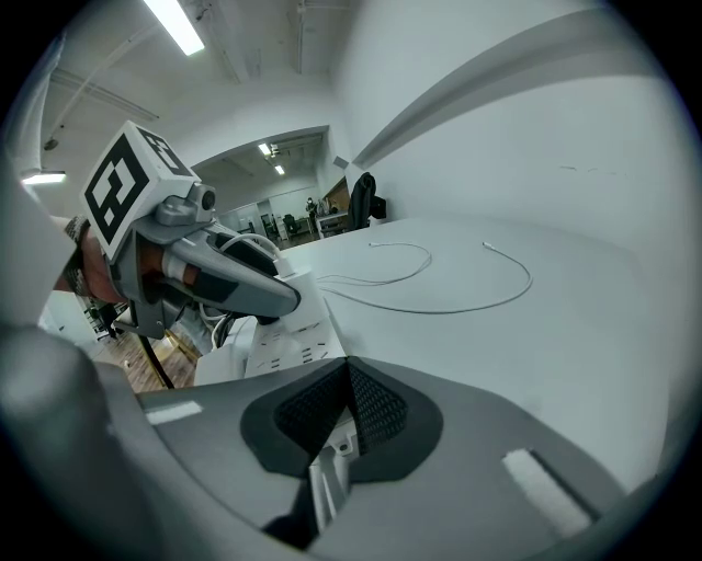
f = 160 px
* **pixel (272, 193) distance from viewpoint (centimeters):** 424
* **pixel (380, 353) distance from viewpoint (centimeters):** 15
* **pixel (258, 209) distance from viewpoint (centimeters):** 425
